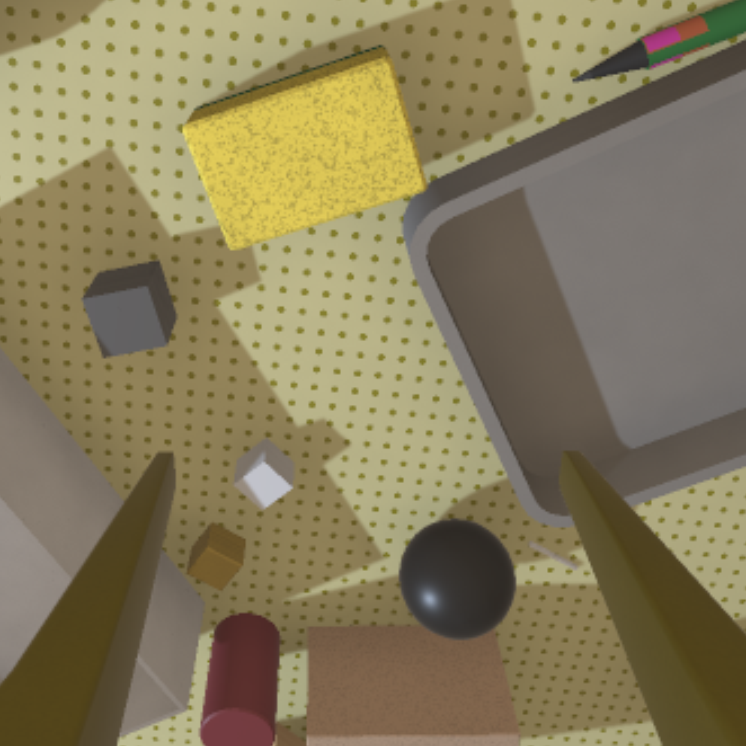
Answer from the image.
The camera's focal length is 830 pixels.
forward gap from the gripper tips along the gripper's axis to the cube @ (264, 474) - 24 cm
offset from gripper axis to the marker @ (735, 16) - right 18 cm, up 7 cm
sideways and up-down end effector shift to the cube @ (264, 474) - left 4 cm, down 18 cm
the sponge @ (305, 149) lateral side vs the fingertips - left
the tray @ (713, 260) L-R distance from jaws - right 20 cm
nearer jaws the spot at (361, 138) vs the cube @ (129, 309) - the spot at (361, 138)
lateral gap from the fingertips to the spot at (539, 170) - right 9 cm
lateral correction for the spot at (684, 98) - right
